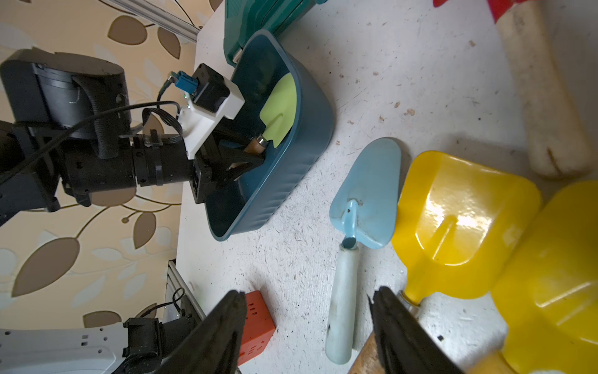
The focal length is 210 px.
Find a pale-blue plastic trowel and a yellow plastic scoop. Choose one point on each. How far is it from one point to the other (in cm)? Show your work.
Pale-blue plastic trowel: pixel (366, 199), depth ≈ 17.3 cm
Yellow plastic scoop: pixel (468, 207), depth ≈ 12.9 cm
Offset across the image ≈ 5.0 cm
Depth offset = 17.3 - 12.9 = 4.4 cm
Straight-line distance = √(offset across the image² + depth offset²) = √(5.0² + 4.4²) = 6.7 cm
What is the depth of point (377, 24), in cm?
20.1
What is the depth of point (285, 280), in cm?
27.8
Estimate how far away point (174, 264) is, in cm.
70.5
